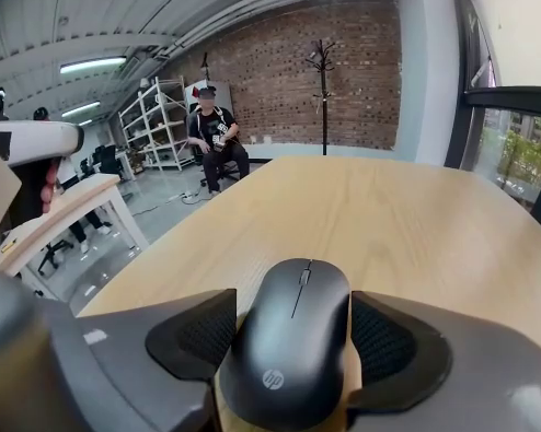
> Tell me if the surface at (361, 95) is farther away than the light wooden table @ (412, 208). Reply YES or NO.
YES
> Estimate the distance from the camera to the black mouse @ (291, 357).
2.5 in
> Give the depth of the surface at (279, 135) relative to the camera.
100.6 in
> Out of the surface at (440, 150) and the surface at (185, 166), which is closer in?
the surface at (440, 150)
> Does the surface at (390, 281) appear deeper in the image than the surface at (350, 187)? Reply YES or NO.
NO
